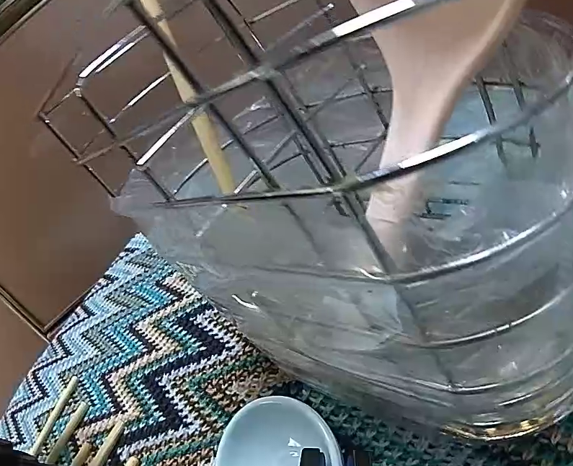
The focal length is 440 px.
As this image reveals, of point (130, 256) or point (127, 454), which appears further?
point (130, 256)

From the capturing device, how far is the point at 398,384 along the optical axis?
98mm

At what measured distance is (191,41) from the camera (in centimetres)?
41.3

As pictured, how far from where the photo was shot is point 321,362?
4.67 inches

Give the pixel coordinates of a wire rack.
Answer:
[251, 73]

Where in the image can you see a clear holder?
(468,305)

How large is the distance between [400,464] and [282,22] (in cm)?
42.2

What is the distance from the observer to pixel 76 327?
1.107 feet

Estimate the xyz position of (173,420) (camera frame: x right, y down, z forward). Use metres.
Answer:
(-0.054, 0.083, 0.186)

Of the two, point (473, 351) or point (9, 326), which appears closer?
point (473, 351)

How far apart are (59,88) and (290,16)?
238mm

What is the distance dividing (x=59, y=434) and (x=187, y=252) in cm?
20.3

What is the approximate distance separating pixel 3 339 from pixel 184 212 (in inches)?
20.70

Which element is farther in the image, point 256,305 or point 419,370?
point 256,305

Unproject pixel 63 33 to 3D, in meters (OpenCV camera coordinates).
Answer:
(-0.220, -0.212, 0.373)

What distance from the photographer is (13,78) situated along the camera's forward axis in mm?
374

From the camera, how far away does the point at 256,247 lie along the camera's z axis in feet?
0.298

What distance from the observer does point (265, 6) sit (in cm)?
41.5

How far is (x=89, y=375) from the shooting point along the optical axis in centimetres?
26.5
